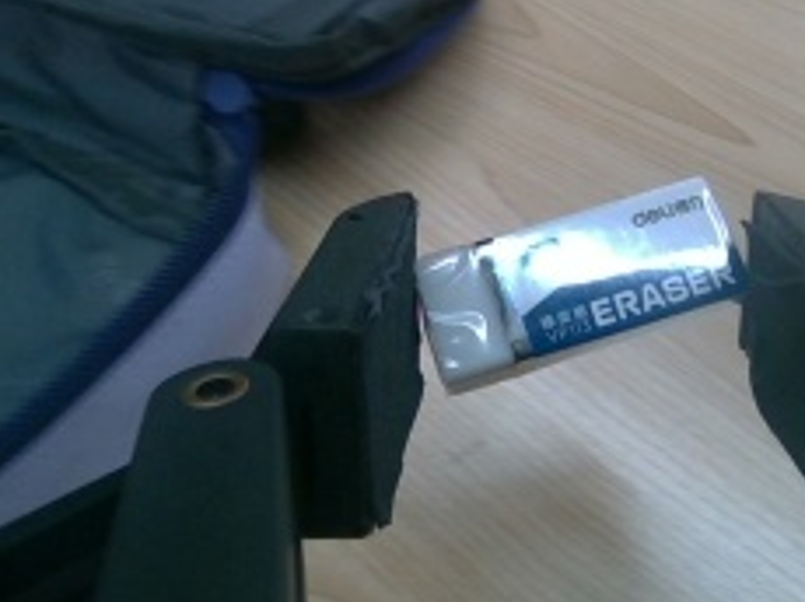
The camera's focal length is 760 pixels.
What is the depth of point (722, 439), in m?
0.173
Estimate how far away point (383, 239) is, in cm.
8.8
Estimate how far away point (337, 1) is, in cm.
19.0
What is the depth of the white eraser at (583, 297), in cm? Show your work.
Physical size ≈ 1.7 cm
Edge pixels: (561, 219), (596, 340)
Size in pixels = √((596 − 561)² + (340 − 219)²) = 126 px
Distance from the camera = focal length × physical size ÷ size in pixels = 760 × 1.7 ÷ 126 = 10.3 cm
